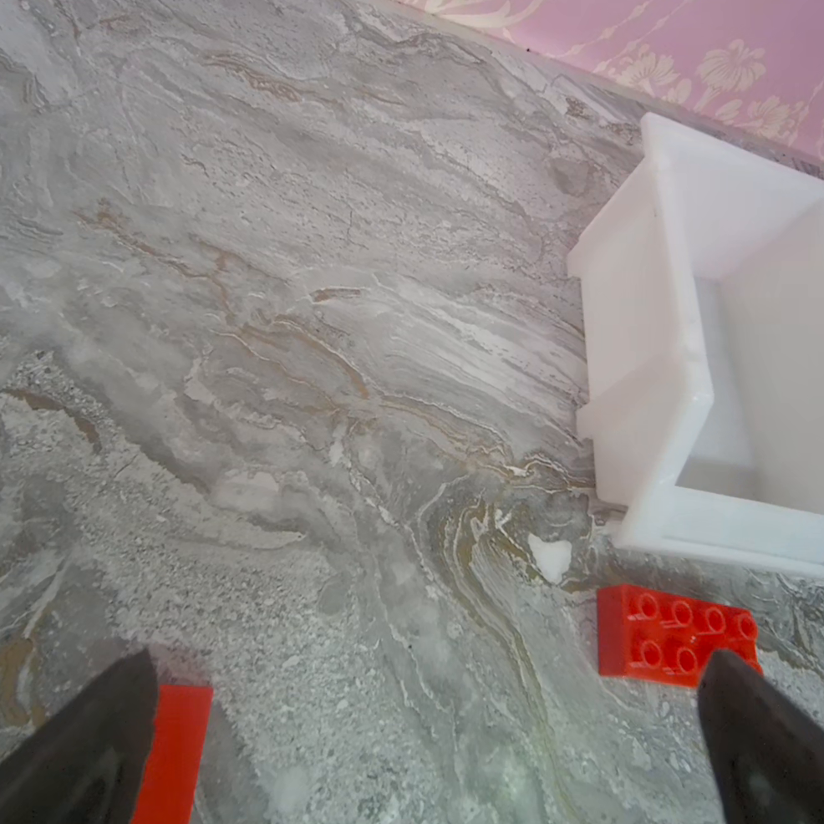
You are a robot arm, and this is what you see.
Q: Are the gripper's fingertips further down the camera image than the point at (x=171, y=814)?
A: No.
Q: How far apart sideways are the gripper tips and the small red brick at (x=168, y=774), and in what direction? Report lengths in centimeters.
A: Left by 7.3 cm.
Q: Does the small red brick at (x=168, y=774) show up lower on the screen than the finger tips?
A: Yes.
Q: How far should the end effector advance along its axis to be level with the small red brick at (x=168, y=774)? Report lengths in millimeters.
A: 35 mm.
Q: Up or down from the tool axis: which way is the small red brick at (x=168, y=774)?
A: Down.
